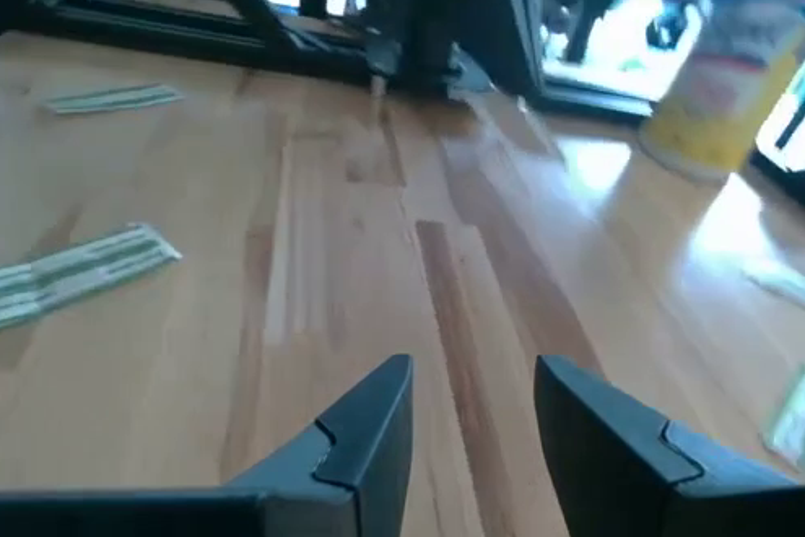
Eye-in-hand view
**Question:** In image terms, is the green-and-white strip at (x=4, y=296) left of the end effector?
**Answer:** Yes.

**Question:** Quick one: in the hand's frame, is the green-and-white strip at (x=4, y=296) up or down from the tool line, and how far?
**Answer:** 3.1 cm down.

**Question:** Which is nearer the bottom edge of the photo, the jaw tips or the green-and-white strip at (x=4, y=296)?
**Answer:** The jaw tips.

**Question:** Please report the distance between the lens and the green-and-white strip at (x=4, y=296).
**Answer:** About 23.1 cm.

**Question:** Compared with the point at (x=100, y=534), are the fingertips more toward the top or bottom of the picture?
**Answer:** Top.

